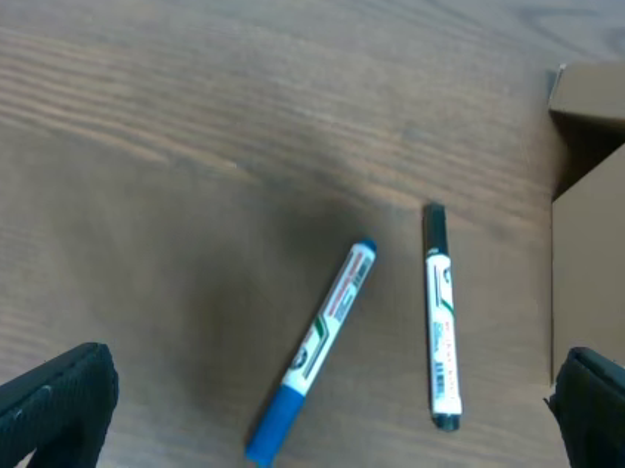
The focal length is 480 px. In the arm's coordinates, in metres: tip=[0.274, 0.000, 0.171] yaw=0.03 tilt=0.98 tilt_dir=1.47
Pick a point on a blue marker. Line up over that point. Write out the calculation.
Blue marker: at (275, 424)
Going straight down, the gripper lands at: (264, 433)
Gap right in the picture ≈ 0.005 m
Gap up in the picture ≈ 0.005 m
Picture right, in the arm's axes = (cos(yaw), sin(yaw)) = (cos(0.03), sin(0.03)) = (1.000, 0.030)
Picture up, in the arm's axes = (-sin(yaw), cos(yaw)) = (-0.030, 1.000)
Move = gap right · picture right + gap up · picture up = 0.005 · (1.000, 0.030) + 0.005 · (-0.030, 1.000) = (0.005, 0.005) m
Goal = tip + move = (0.274, 0.000) + (0.005, 0.005) = (0.279, 0.005) m
Distance to move = √(0.005² + 0.005²) = 0.007 m
Lined up already (within 0.02 m)? 0.007 < 0.02, so yes
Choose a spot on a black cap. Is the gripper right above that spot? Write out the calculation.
Black cap: at (436, 229)
Going straight down, the gripper lands at: (264, 433)
Gap right in the picture ≈ 0.104 m
Gap up in the picture ≈ 0.124 m
Picture right, in the arm's axes = (cos(yaw), sin(yaw)) = (cos(0.03), sin(0.03)) = (1.000, 0.030)
Picture up, in the arm's axes = (-sin(yaw), cos(yaw)) = (-0.030, 1.000)
Move = gap right · picture right + gap up · picture up = 0.104 · (1.000, 0.030) + 0.124 · (-0.030, 1.000) = (0.100, 0.127) m
Goal = tip + move = (0.274, 0.000) + (0.100, 0.127) = (0.374, 0.127) m
Distance to move = √(0.100² + 0.127²) = 0.162 m
Lined up (within 0.02 m)? 0.162 ≥ 0.02, so no
